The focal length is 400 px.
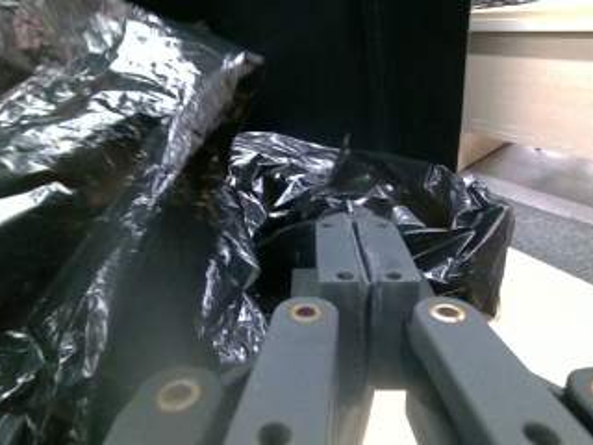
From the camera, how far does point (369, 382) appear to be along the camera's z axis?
0.268 ft

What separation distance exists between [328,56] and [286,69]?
7.71 inches

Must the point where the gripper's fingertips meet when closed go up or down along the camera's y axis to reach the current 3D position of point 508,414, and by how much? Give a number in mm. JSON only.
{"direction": "down", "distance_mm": 17}

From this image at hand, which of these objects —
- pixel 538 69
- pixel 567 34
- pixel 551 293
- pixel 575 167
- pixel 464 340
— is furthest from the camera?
pixel 575 167

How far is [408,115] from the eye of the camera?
1575 mm

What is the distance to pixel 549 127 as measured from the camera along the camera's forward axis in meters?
1.480

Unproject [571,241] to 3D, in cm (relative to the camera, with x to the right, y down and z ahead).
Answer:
(99.4, 7.0, 139.8)

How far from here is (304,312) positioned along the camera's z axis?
7.1 centimetres

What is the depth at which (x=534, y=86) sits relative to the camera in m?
1.453

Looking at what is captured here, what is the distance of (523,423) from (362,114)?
1.832 meters

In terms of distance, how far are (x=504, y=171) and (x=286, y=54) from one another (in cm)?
118.6

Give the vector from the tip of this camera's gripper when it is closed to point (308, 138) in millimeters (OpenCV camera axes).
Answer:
(39, -367, 1607)

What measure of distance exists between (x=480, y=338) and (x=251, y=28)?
4.951 feet

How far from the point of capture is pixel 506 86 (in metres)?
1.547

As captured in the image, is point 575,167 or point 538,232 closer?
point 538,232

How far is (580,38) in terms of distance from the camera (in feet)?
4.120

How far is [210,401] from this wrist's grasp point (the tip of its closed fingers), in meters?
0.067

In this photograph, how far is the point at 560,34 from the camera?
51.17 inches

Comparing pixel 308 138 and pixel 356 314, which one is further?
pixel 308 138

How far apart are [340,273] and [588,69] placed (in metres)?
1.620

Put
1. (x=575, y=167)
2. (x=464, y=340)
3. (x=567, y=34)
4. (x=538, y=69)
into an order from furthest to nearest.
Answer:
(x=575, y=167)
(x=538, y=69)
(x=567, y=34)
(x=464, y=340)

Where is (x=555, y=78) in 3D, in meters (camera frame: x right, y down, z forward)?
(0.924, -0.514, 1.383)

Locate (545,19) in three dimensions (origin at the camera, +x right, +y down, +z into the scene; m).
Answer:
(0.852, -0.695, 1.322)

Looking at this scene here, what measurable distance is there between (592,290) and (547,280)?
4.3cm

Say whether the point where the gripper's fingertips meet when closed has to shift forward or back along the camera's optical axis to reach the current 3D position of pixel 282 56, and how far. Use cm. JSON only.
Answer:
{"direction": "forward", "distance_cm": 138.6}

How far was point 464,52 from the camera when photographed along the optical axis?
1.247 meters

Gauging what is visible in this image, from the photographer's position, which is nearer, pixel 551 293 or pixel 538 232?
pixel 551 293
